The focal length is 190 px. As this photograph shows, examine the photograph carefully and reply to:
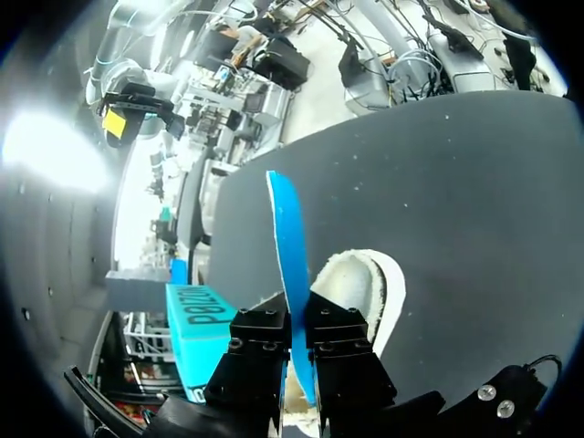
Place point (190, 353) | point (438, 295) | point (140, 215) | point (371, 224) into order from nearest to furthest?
1. point (438, 295)
2. point (371, 224)
3. point (190, 353)
4. point (140, 215)

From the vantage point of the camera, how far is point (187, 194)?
4.964 feet

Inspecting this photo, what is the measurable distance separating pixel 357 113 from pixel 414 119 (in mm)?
883

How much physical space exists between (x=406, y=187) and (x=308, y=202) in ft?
0.465

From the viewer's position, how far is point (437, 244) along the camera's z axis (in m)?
0.138

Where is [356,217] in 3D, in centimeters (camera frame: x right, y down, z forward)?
(6.6, -0.8, 21.1)

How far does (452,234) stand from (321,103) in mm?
1672

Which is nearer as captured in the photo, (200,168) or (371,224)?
(371,224)

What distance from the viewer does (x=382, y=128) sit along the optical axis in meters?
0.193

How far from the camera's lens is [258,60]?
4.589 feet

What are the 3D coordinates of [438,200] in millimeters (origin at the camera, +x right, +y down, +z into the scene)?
(129, -22, 141)

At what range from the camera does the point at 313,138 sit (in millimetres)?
290

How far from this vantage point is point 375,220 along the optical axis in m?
0.192

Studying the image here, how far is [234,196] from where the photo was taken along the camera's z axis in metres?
0.509

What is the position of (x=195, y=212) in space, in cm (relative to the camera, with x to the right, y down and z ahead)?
(-65.1, -8.1, 111.0)

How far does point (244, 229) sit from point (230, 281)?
5.78 inches

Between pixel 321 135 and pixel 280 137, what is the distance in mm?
1656

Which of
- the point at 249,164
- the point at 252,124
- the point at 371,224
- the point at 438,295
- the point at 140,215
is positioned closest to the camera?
the point at 438,295

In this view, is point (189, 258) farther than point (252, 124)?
No

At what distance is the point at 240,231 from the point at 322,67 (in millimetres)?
2025

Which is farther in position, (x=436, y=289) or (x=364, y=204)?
(x=364, y=204)

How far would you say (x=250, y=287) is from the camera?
37.3 cm

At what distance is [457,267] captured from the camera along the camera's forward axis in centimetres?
11.9
